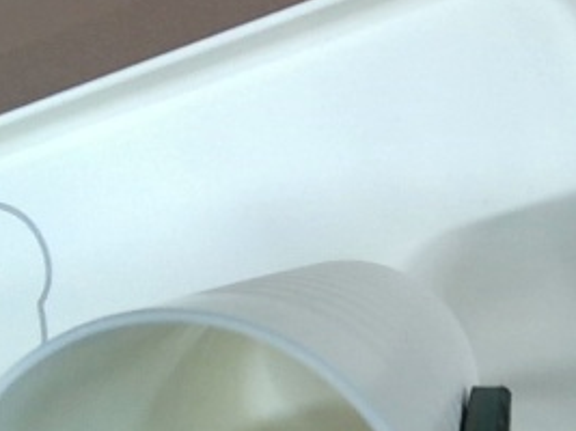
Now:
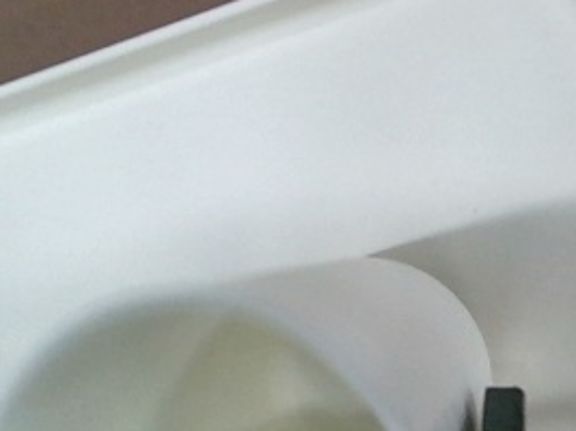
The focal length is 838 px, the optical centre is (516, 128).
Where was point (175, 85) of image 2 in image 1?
[212, 91]
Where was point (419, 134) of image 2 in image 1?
[433, 134]
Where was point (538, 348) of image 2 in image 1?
[542, 323]
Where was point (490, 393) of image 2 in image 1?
on the gripper
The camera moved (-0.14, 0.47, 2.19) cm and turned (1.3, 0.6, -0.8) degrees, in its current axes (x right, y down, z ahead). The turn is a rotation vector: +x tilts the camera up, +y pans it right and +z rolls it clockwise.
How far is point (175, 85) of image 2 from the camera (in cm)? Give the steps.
Same point in image 1: (212, 91)
Lens distortion: small
With the camera's turn undone = (212, 91) rotated by (-1.3, -0.6, 0.8) degrees = (203, 106)
Parallax in x = 203 - 175 = 28 px
Pixels from centre = 203 - 516 = -313 px
Depth = (focal length · move right - pixels from centre · move ahead) / parallax = (838 · (-0.14) - (-313) · 2.19) / 28 = (-117.32 - (-685.47)) / 28 = 568.15 / 28 = 20.3 cm
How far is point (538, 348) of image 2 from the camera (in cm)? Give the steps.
Same point in image 1: (542, 323)
Lens distortion: small
With the camera's turn undone = (542, 323) rotated by (-1.3, -0.6, 0.8) degrees = (530, 343)
Parallax in x = 530 - 538 = -8 px, too small to triangulate
Depth by eye ≈ 19.4 cm
